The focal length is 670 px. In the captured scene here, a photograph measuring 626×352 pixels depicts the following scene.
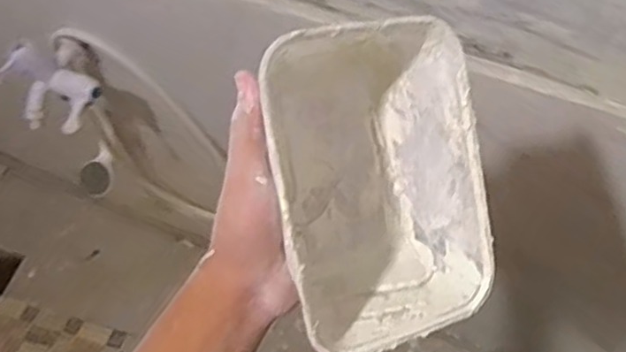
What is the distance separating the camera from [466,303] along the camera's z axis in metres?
0.396

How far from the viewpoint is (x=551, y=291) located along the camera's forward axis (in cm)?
141.7

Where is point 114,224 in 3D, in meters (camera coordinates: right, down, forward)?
(-0.510, 0.120, 1.863)

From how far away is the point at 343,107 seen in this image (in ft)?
1.368

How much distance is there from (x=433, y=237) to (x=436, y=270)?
0.067 feet

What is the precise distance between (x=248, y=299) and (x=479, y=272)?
0.456 feet

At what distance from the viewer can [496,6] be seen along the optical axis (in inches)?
22.80

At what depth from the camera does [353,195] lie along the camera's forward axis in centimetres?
43.3

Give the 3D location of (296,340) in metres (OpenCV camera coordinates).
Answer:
(-0.030, 0.377, 1.616)

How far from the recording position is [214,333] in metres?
0.422

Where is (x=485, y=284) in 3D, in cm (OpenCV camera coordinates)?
(10.3, 6.4, 39.6)

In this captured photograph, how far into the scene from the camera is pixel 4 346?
1.857 meters

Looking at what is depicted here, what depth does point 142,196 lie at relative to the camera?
1343mm

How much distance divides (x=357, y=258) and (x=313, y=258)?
31mm

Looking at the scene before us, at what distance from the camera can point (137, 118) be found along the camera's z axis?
122.7cm
